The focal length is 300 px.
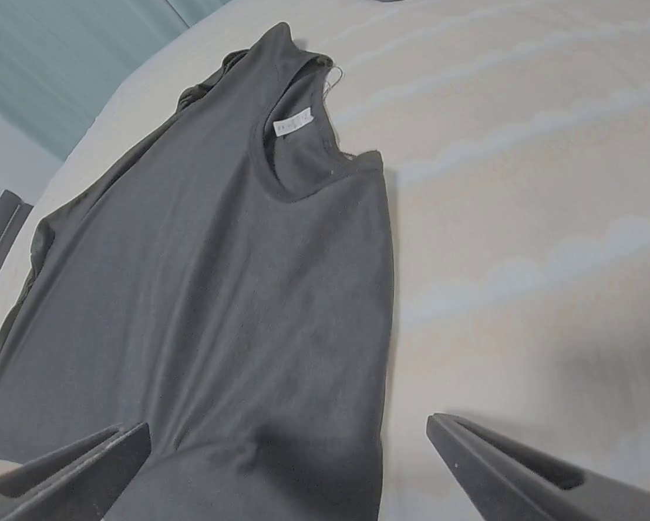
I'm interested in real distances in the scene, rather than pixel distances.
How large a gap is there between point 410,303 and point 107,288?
24.9 cm

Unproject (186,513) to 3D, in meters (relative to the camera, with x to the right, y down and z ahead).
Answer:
(-0.059, 0.115, 0.102)

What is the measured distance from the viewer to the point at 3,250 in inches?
53.43

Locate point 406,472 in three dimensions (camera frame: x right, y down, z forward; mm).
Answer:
(30, 72, 91)

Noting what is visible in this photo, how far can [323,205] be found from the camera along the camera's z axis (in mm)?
166

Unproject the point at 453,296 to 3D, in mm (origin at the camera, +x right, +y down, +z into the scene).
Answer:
(51, 14, 116)

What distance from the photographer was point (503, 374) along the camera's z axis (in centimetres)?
9.5

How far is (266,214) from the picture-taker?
0.183m

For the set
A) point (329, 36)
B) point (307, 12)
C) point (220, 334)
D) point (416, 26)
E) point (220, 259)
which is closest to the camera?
point (220, 334)

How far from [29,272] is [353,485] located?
587 mm

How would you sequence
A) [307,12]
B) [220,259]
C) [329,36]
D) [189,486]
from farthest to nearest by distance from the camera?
[307,12], [329,36], [220,259], [189,486]

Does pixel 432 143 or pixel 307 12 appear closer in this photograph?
pixel 432 143

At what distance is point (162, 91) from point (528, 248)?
0.651 metres

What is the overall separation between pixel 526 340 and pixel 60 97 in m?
2.430

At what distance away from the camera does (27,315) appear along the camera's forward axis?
0.290 meters

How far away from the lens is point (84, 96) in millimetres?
1408

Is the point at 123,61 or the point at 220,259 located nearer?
the point at 220,259

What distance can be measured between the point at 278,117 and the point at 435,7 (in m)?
0.191

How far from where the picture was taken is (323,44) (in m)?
0.278

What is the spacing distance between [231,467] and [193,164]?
0.248 meters

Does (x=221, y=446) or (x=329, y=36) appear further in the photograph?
(x=329, y=36)

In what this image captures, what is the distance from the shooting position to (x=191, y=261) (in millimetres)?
190

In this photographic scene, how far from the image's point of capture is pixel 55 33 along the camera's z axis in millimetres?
1024
